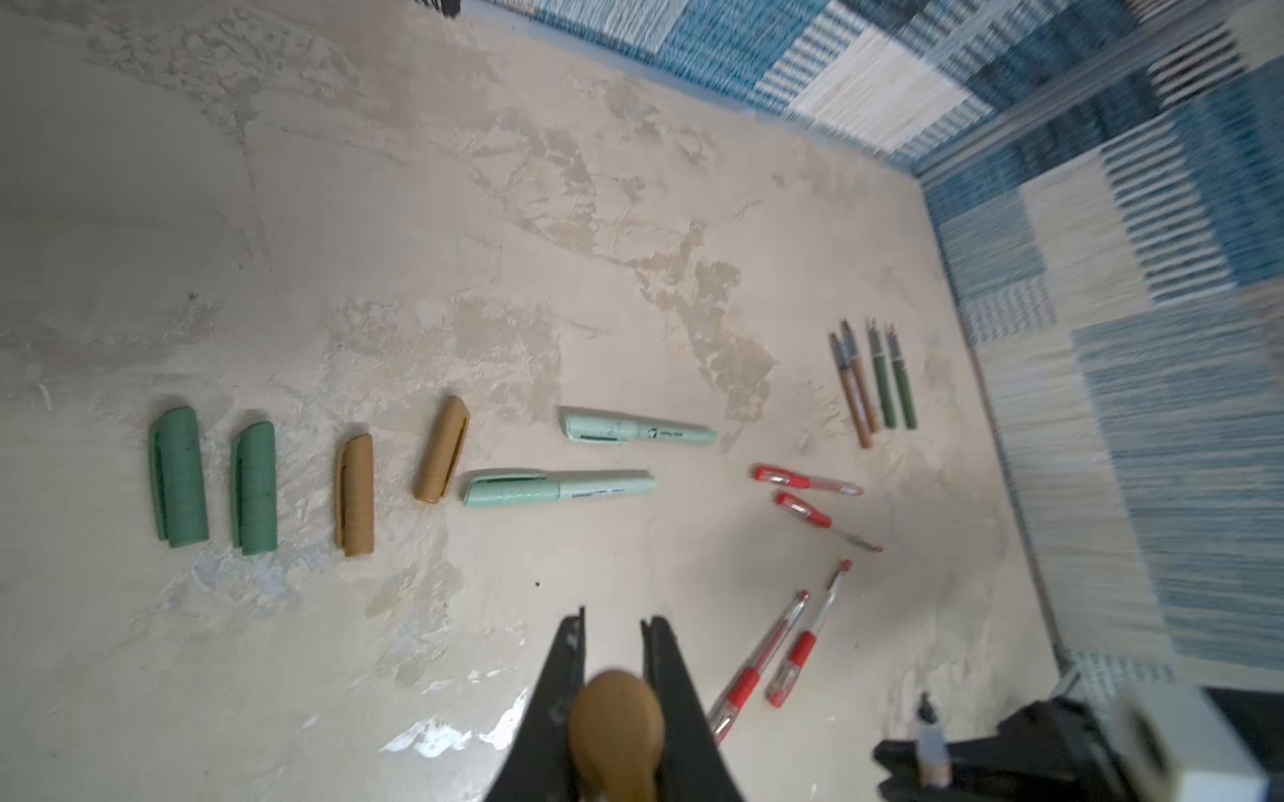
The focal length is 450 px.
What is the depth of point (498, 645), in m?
0.26
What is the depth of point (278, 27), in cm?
27.3
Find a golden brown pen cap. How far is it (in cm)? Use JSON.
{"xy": [614, 728], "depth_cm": 6.0}
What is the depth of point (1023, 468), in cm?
67.8
